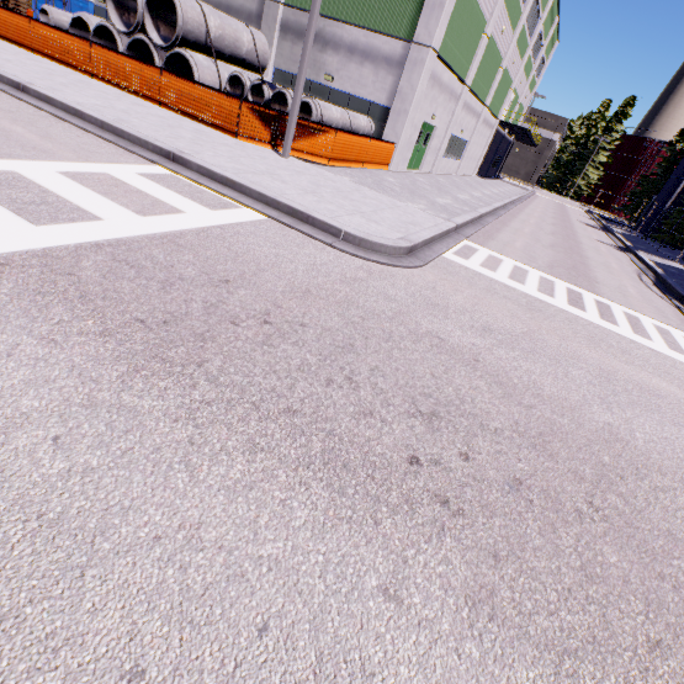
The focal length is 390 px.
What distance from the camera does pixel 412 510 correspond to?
2698mm

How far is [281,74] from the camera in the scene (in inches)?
821

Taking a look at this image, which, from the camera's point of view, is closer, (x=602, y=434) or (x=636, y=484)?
(x=636, y=484)

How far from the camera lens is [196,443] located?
8.69 ft

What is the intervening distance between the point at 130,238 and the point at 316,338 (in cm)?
278

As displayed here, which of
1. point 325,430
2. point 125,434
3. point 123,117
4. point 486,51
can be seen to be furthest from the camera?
point 486,51

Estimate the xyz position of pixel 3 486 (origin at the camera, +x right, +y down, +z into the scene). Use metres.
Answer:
(-1.77, 0.76, 2.05)

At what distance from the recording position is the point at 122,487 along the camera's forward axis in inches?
88.1

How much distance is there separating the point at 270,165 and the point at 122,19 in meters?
13.3

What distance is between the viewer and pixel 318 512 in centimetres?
247

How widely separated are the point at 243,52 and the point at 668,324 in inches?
783

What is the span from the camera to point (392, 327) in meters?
5.08

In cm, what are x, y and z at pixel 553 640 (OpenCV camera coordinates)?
(122, 171, 221)

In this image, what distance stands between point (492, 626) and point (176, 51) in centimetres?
2011

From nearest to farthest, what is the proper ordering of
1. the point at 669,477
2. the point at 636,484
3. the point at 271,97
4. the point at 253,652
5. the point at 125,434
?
the point at 253,652 → the point at 125,434 → the point at 636,484 → the point at 669,477 → the point at 271,97

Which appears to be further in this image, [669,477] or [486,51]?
[486,51]

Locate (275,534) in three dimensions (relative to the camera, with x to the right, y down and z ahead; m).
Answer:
(-0.39, 1.12, 2.27)

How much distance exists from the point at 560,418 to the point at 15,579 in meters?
4.71

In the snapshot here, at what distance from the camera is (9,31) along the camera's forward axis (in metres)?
15.5

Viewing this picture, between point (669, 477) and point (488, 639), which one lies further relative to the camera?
point (669, 477)

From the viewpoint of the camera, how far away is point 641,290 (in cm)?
1327

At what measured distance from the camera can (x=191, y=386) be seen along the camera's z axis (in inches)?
122

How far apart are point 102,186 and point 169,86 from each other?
9.19m
